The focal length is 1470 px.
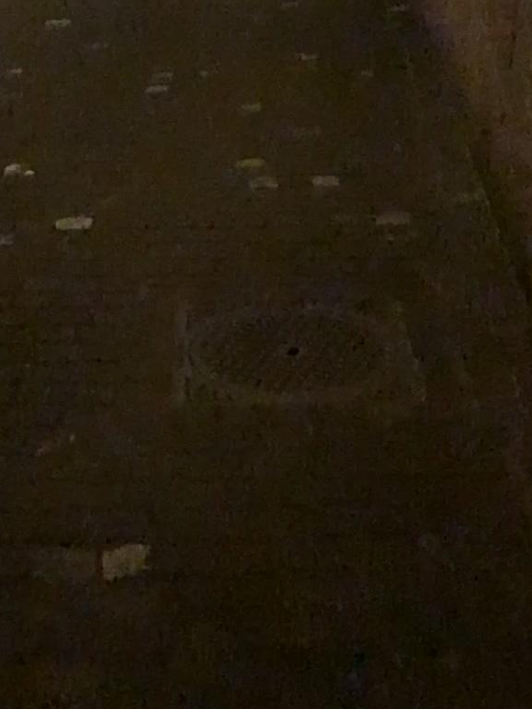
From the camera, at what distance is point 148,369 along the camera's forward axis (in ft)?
10.5

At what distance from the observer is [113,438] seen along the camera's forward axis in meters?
2.92

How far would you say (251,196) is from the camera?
4.16 metres

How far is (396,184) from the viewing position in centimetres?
422

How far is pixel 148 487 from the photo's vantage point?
275 centimetres

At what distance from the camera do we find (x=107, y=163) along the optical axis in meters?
4.45

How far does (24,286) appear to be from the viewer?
363 centimetres
